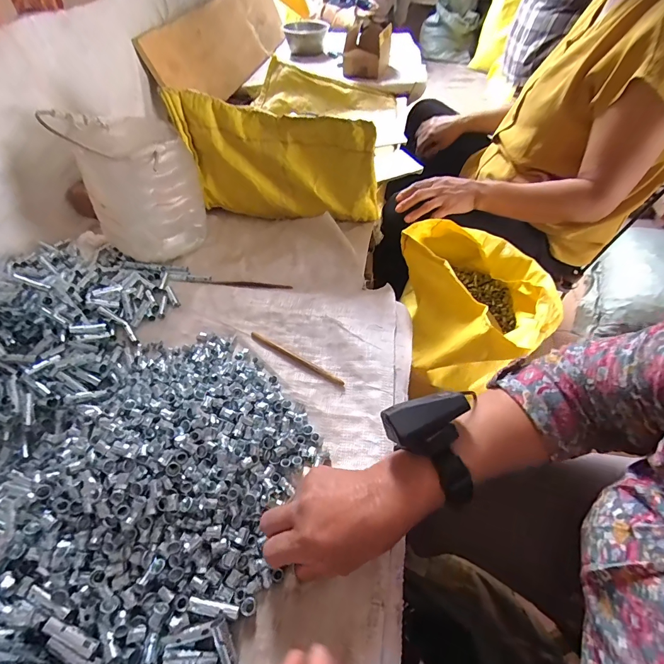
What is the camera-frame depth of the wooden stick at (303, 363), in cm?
46.9
